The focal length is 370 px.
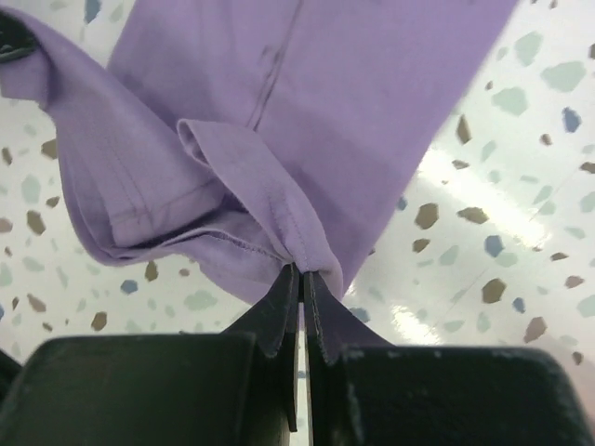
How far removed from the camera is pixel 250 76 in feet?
0.832

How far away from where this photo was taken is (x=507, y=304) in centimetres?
25.5

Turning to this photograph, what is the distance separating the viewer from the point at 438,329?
0.266m

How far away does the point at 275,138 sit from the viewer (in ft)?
0.845

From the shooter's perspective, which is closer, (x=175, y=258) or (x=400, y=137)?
(x=400, y=137)

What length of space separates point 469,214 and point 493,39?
0.111 meters

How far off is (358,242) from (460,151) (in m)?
0.092

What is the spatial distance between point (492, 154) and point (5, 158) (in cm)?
37.3

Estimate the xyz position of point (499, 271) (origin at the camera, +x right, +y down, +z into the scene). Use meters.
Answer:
(0.135, 0.030, 0.252)

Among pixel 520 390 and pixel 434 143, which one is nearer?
pixel 520 390

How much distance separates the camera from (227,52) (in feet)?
0.830

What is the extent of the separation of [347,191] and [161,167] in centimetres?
12.4

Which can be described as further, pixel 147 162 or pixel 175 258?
pixel 175 258

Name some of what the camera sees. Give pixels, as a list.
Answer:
- cloth (242, 157)

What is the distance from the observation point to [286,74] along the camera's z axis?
24.9 centimetres

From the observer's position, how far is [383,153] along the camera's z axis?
249 mm

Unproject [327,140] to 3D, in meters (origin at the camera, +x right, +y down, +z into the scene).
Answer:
(0.016, -0.061, 0.253)

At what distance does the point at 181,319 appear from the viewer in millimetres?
297
